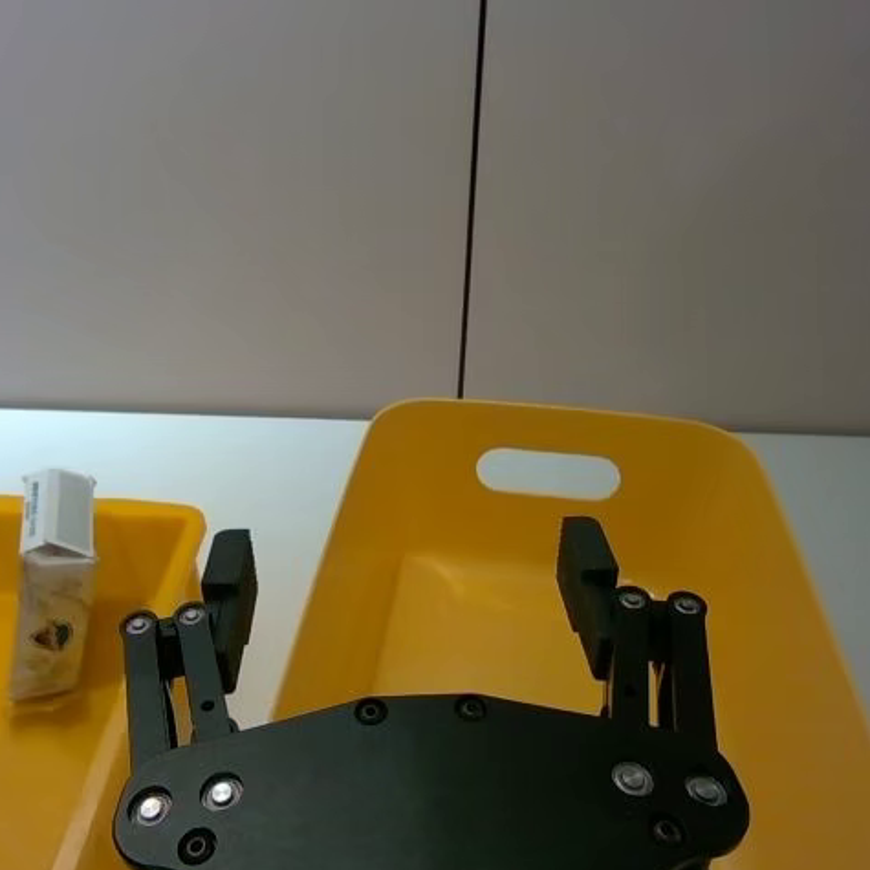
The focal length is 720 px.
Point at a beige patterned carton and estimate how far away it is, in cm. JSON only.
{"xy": [52, 587], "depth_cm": 33.3}
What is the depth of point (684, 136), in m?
0.448
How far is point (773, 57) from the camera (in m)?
0.410
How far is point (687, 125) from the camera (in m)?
0.444
